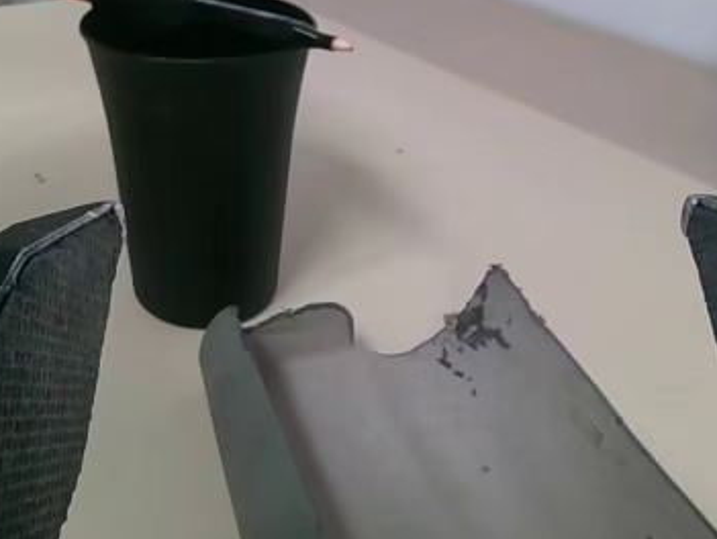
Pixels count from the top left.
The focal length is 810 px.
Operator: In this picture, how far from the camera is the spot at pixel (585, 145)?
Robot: 46.9 cm
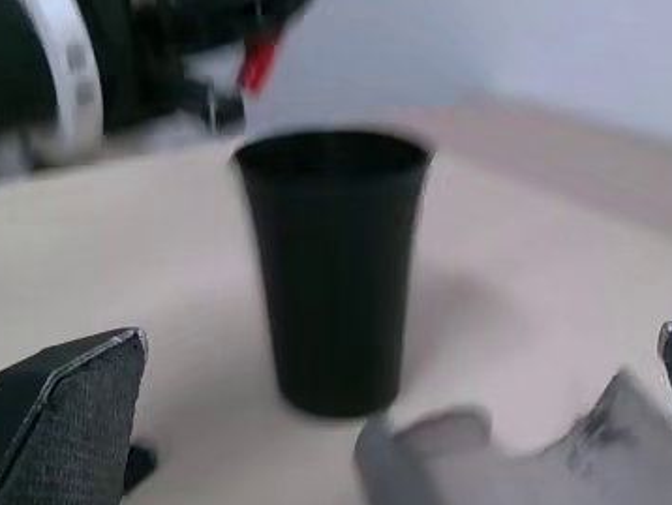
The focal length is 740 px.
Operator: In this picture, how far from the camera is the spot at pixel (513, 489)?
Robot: 26.7 cm
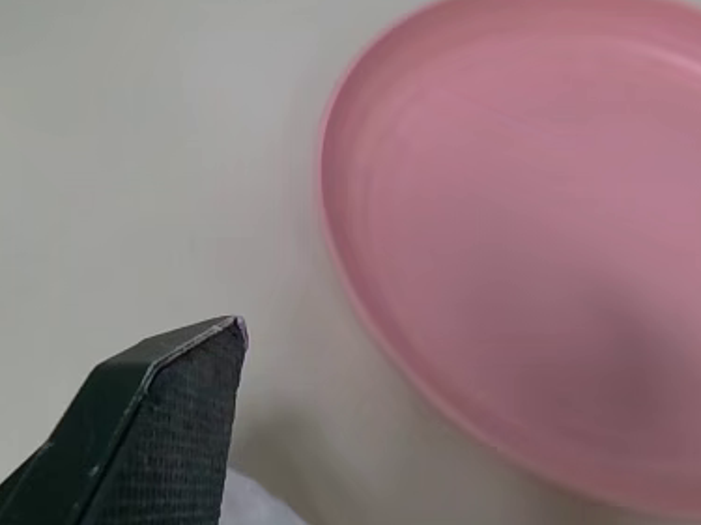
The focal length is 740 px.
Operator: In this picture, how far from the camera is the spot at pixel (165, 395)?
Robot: 7.7 cm
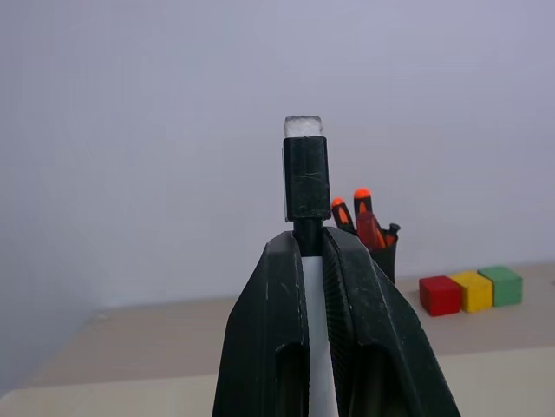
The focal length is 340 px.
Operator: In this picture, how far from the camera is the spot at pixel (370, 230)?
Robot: 41.7 cm
